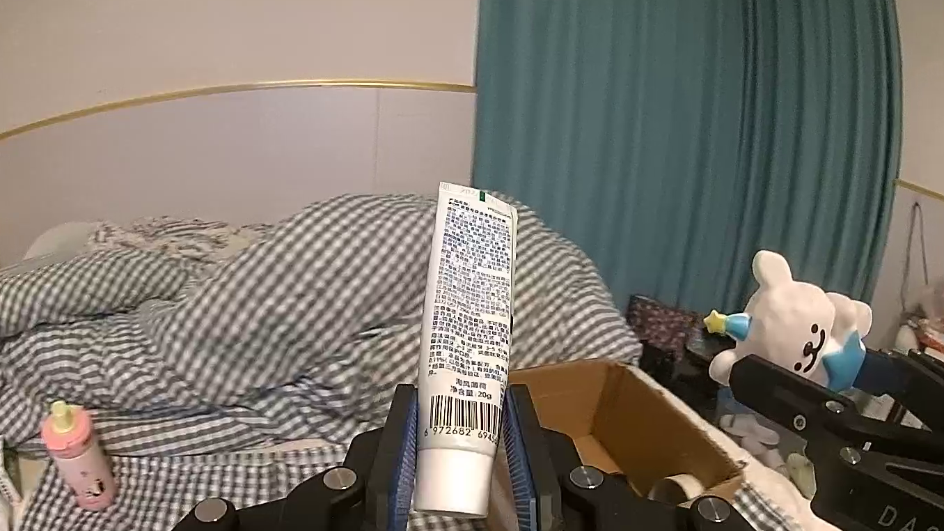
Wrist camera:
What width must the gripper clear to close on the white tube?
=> 2.6 cm
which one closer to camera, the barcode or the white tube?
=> the barcode
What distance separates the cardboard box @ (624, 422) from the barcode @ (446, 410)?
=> 50.9 cm
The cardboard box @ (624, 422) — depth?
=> 54.1 cm
